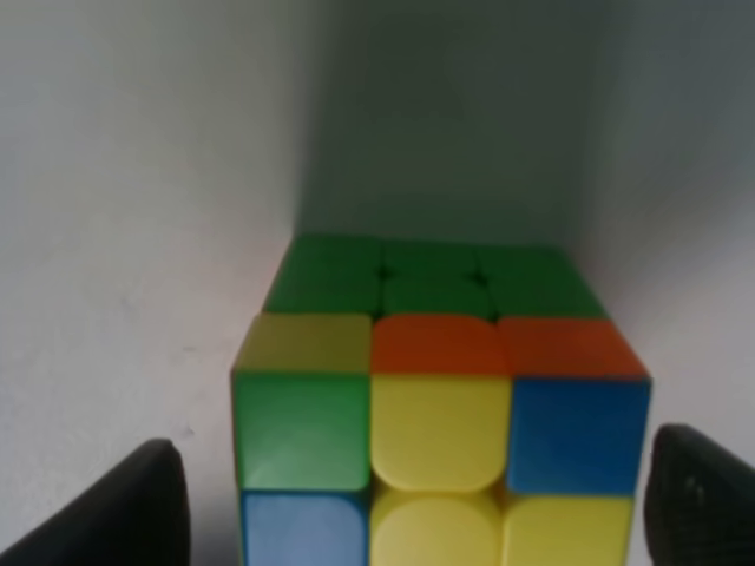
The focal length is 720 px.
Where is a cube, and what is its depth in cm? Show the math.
Location: (437, 407)
Endpoints: (371, 431), (507, 435)
Apparent size = √((507 − 371)² + (435 − 431)²) = 136 px
Physical size ≈ 2.0 cm
Distance = focal length × physical size ÷ apparent size = 720 × 2.0 ÷ 136 = 10.6 cm
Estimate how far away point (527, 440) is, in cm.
10.3
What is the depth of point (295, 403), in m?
0.103
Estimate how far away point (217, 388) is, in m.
0.170
